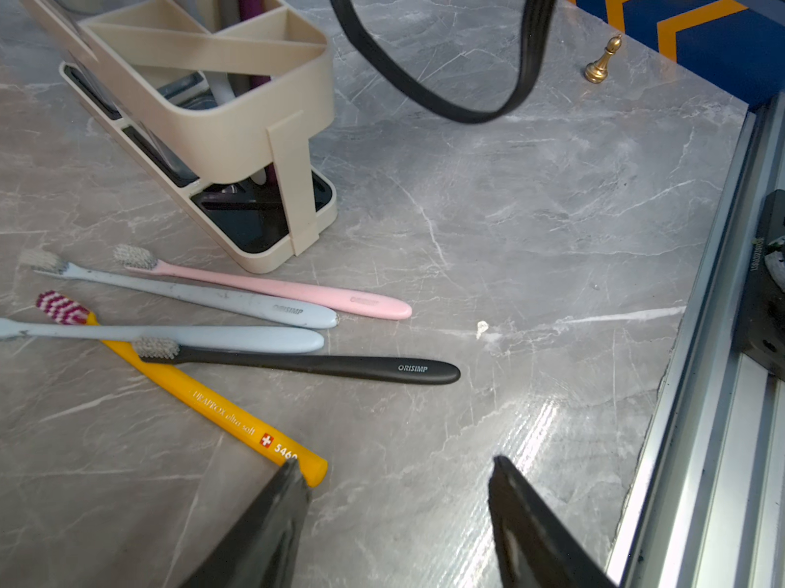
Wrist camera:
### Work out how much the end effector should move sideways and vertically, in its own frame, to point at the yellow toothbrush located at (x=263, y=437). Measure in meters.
left: 0.072 m, down: 0.057 m

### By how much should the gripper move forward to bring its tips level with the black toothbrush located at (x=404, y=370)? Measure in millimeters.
95 mm

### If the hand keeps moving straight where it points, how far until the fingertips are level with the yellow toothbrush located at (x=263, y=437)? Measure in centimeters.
6.0 cm

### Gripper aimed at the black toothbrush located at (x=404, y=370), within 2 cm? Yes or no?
no

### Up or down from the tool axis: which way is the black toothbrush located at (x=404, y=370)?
down

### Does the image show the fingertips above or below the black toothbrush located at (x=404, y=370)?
below

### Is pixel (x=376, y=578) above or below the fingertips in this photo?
below

